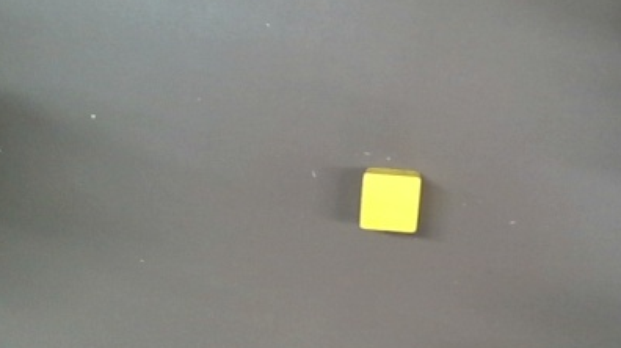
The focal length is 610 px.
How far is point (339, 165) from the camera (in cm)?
57.5
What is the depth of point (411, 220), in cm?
53.2
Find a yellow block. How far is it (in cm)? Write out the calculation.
Pixel: (391, 192)
Edge pixels: (387, 231), (393, 170)
Size in the image = √((393 − 387)² + (231 − 170)²) = 61 px
Physical size ≈ 5.4 cm
Depth = focal length × physical size / size in the image = 610 × 5.4 / 61 = 54.0 cm
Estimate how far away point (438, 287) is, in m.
0.588
